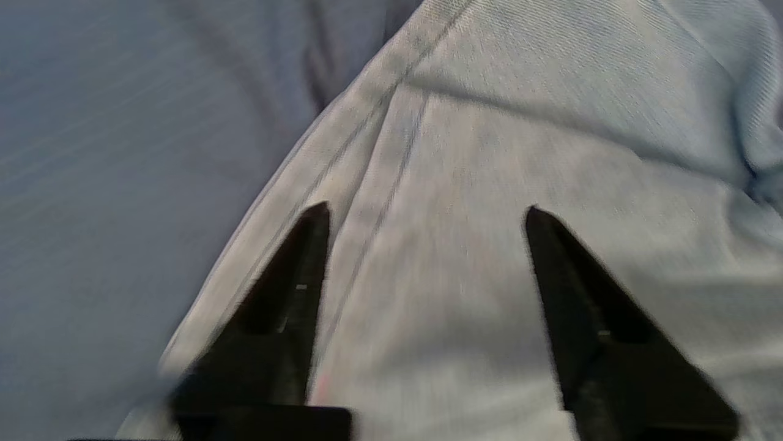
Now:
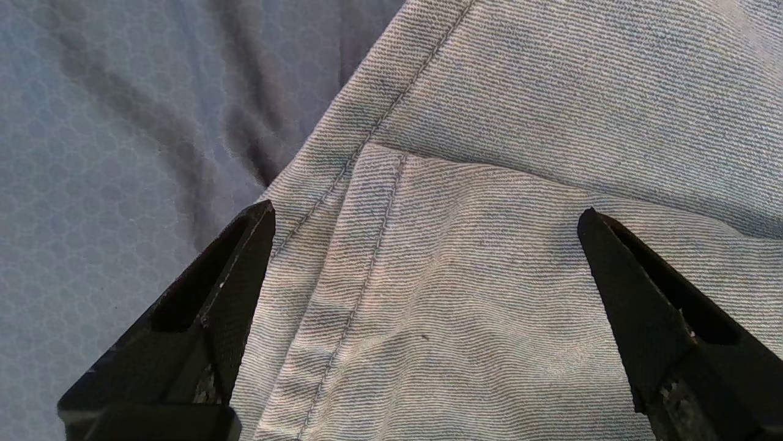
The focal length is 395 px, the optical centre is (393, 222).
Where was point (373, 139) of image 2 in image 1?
[405, 80]
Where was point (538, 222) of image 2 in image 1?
[513, 145]
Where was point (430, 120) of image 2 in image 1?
[445, 68]
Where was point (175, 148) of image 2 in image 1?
[256, 79]
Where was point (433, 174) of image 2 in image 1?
[445, 107]
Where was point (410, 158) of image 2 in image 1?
[430, 95]
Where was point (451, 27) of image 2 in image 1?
[463, 6]
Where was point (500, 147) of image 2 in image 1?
[490, 91]
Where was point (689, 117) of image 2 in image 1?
[607, 77]
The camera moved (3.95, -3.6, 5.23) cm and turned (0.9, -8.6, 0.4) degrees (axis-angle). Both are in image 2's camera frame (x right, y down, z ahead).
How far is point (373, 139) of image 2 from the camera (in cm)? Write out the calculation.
Match in image 1: (405, 80)
Lens distortion: small
Corrected for the turn = (405, 80) rotated by (-0.9, 8.6, -0.4) degrees = (464, 85)
Parallax in x = 464 − 373 = 91 px
Pixels from centre = 464 − 393 = 71 px
Depth = (focal length × move right − pixels from centre × move ahead) ÷ parallax = (395 × 3.95 − 71 × 5.23) ÷ 91 = (1560.25 − 371.33) ÷ 91 = 1188.92 ÷ 91 = 13.1 cm
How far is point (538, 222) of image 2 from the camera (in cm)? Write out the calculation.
Match in image 1: (513, 145)
Lens distortion: small
Corrected for the turn = (513, 145) rotated by (-0.9, 8.6, -0.4) degrees = (580, 146)
Parallax in y = 146 − 222 = -76 px
Pixels from centre = 146 − 222 = -76 px
Depth = (focal length × move down − pixels from centre × move ahead) ÷ parallax = (395 × (-3.6) − (-76) × 5.23) ÷ (-76) = (-1422 − (-397.48)) ÷ (-76) = -1024.52 ÷ (-76) = 13.5 cm
